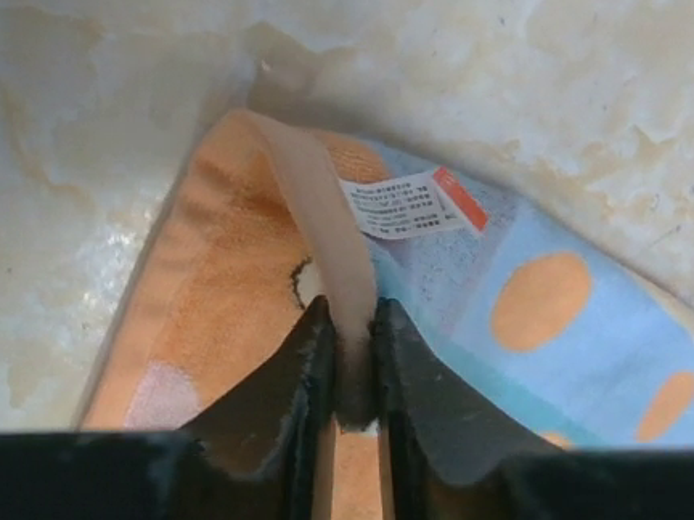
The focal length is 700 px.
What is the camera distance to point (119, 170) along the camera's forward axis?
0.164 meters

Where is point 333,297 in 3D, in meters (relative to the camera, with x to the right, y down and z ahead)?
(-0.003, 0.007, 0.135)

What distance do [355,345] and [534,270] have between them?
0.429ft

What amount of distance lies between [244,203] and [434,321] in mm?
85

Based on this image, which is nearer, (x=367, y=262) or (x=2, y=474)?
(x=2, y=474)

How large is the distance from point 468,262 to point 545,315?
5.5 centimetres

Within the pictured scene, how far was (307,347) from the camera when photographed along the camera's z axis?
0.112 m

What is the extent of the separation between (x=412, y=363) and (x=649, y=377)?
25.3cm

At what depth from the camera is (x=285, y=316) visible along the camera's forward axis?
202 mm

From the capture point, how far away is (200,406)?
0.204 meters

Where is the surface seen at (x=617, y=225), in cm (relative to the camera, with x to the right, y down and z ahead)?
(10.5, -1.4, 26.8)

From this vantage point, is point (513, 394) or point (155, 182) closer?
point (155, 182)

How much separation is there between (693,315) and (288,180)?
24.6cm

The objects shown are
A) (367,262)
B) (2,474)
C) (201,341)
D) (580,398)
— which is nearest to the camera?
(2,474)

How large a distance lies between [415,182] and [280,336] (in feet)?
0.197

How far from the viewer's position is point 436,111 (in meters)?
0.200

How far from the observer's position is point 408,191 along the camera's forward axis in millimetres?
189

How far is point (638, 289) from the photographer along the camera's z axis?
0.283 m

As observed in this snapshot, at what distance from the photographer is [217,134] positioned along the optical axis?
0.169 meters

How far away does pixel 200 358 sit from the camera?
0.640ft

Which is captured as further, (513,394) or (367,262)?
(513,394)

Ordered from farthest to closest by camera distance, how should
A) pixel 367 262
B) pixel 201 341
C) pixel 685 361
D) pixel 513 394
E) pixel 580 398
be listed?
pixel 685 361 → pixel 580 398 → pixel 513 394 → pixel 201 341 → pixel 367 262

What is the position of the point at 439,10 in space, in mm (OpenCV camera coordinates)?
(25, -68, 185)
